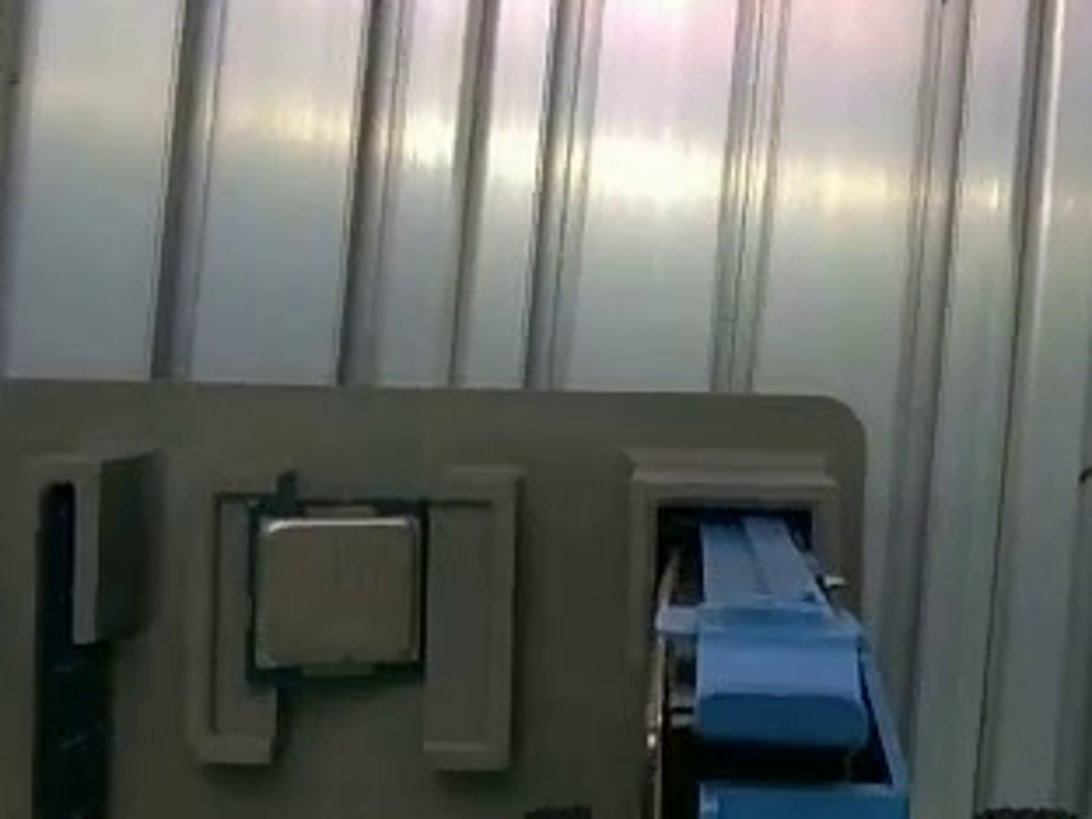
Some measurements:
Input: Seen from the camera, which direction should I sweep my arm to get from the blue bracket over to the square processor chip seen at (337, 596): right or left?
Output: left
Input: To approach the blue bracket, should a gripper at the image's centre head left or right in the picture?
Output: right
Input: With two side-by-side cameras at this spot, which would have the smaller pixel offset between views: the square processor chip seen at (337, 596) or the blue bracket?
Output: the square processor chip
